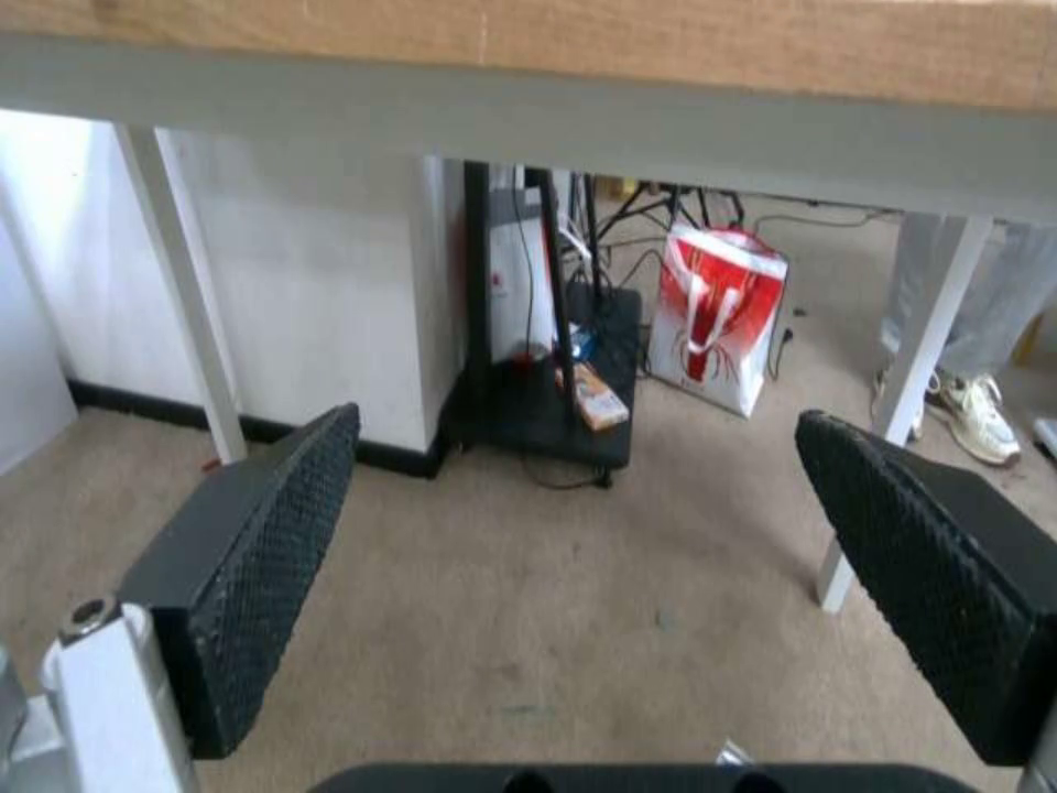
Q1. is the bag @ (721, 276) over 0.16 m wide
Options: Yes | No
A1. Yes

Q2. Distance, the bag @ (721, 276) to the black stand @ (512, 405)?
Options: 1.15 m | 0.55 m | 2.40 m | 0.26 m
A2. 0.55 m

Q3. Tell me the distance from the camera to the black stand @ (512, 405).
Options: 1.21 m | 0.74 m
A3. 1.21 m

